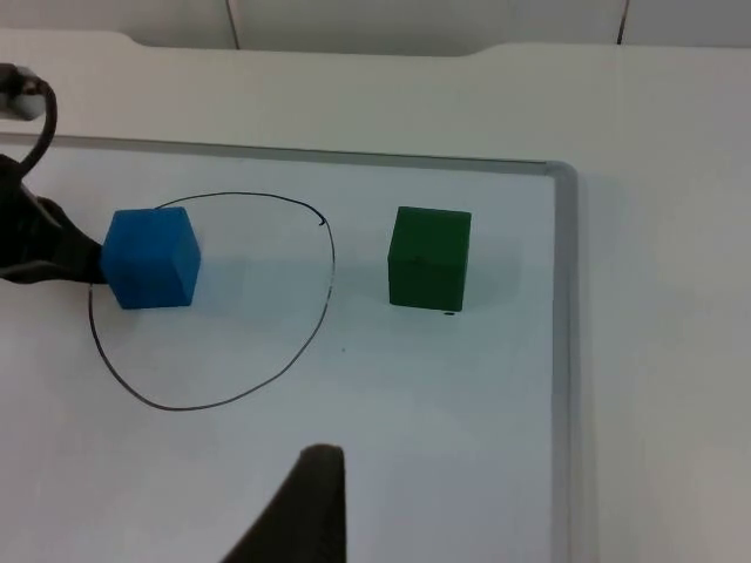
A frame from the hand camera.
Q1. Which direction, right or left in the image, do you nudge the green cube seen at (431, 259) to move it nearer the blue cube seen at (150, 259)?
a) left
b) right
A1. a) left

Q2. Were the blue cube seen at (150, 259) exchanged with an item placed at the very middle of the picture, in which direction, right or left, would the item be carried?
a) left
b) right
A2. a) left

